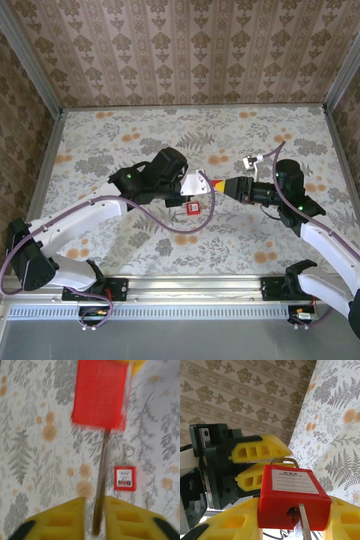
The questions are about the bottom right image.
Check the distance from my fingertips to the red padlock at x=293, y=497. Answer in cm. Roughly 2.3 centimeters.
